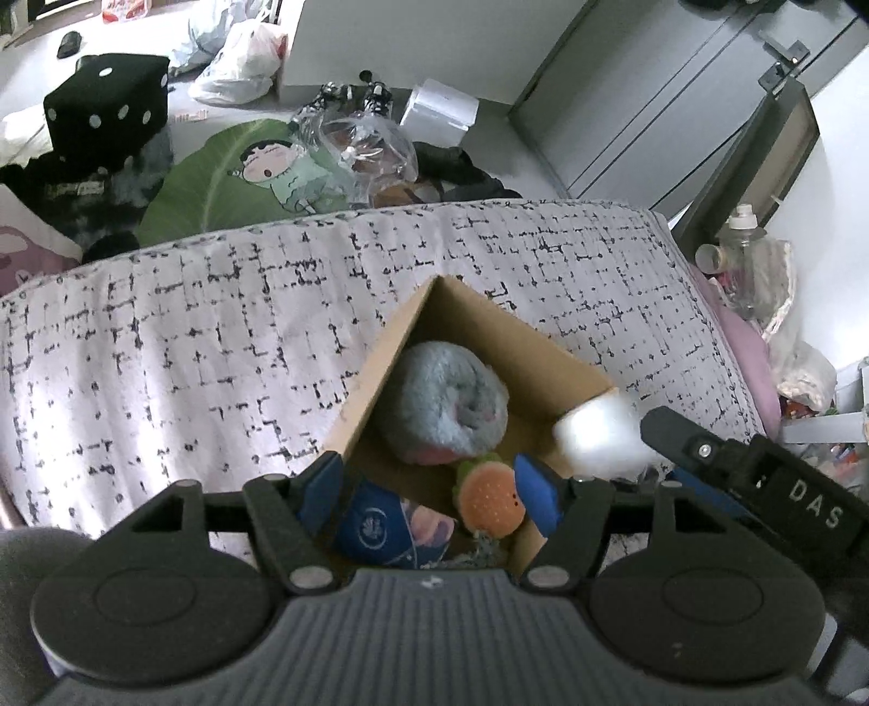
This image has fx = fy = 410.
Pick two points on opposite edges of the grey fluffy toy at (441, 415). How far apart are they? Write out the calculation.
Physical size ≈ 7.3 cm
Opposite edges: (441, 341), (441, 463)
Size in pixels = 463 − 341 = 122 px
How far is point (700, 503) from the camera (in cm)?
7.7
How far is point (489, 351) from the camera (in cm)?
28.0
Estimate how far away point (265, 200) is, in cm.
84.0
